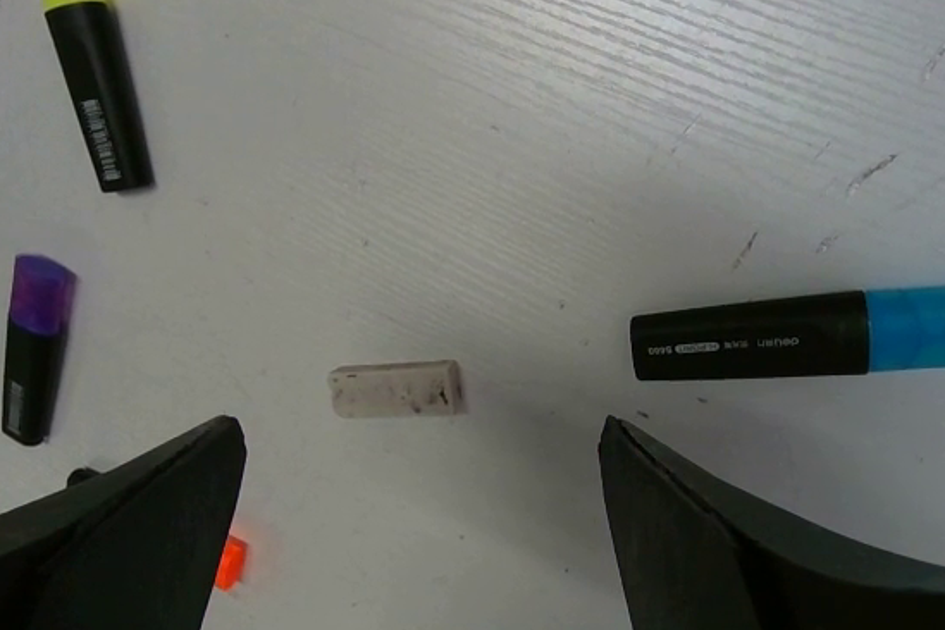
(1) Lateral offset, tool tip to the blue-capped highlighter at x=859, y=331? In mm, please. Digits only. Count right as positive.
Solution: 135
(2) Along the gripper's axis, how far is the blue-capped highlighter at x=859, y=331 ahead of the jaws? In mm, please. Digits only.
Solution: 58
